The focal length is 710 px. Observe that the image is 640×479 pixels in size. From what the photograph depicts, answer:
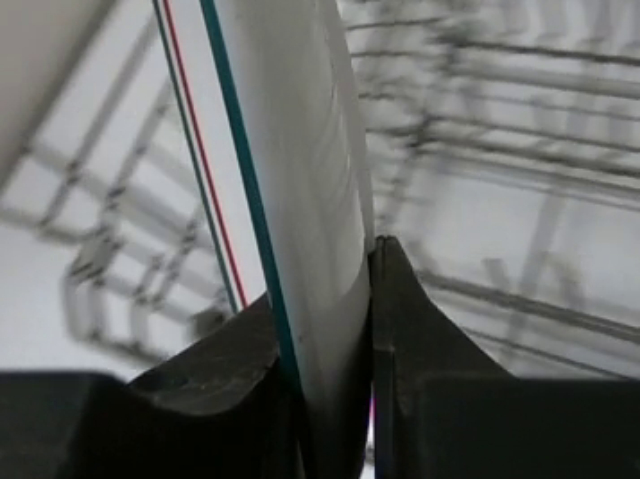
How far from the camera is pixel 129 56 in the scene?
71.2cm

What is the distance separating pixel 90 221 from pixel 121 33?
212 millimetres

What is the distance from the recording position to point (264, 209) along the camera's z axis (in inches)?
3.50

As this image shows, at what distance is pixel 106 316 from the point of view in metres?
0.598

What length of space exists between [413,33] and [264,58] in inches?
19.98

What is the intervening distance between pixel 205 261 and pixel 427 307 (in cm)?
49.0

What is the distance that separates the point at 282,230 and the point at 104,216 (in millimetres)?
574

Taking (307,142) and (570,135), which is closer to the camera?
(307,142)

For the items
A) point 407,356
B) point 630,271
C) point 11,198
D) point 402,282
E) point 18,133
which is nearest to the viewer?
point 407,356

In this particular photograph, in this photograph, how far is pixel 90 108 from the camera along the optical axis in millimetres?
701

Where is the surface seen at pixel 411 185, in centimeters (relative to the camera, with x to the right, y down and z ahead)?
(6.8, -4.0, 52.0)

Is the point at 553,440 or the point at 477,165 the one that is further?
the point at 477,165

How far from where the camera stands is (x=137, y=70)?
2.293ft

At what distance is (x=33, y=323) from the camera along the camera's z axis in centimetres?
63.0

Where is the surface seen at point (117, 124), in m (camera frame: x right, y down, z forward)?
(-0.192, -0.110, 0.681)

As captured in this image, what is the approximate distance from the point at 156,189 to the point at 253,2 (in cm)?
56.5

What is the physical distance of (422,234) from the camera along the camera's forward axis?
19.78 inches

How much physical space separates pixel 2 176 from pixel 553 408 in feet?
2.530

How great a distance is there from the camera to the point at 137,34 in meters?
0.719

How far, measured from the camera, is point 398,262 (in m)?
0.126

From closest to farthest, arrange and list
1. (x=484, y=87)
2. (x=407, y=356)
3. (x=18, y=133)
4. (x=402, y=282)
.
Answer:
(x=407, y=356) → (x=402, y=282) → (x=484, y=87) → (x=18, y=133)

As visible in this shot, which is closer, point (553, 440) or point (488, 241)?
point (553, 440)

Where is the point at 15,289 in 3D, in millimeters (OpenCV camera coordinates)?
(-269, 43, 654)
